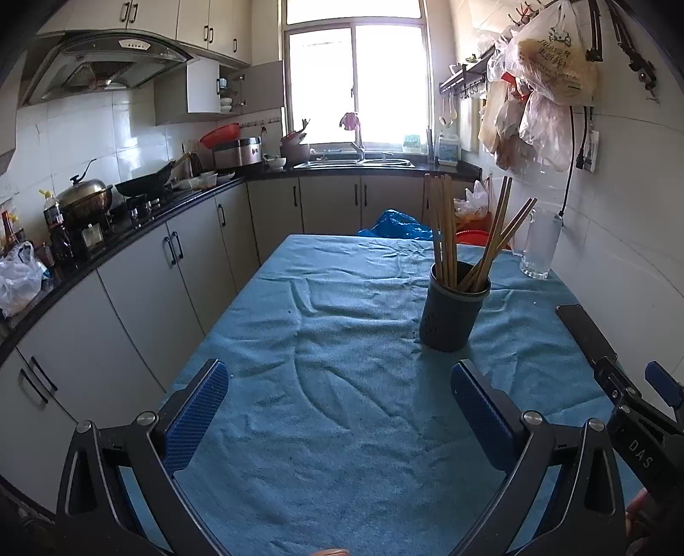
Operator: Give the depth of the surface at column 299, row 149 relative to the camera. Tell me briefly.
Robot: I'd say 1.69 m.
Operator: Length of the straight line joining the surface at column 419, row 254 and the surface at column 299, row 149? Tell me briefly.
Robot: I'd say 1.51 m.
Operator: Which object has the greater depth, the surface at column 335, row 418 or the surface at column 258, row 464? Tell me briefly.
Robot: My answer is the surface at column 335, row 418.
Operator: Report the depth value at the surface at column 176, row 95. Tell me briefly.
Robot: Roughly 1.03 m.
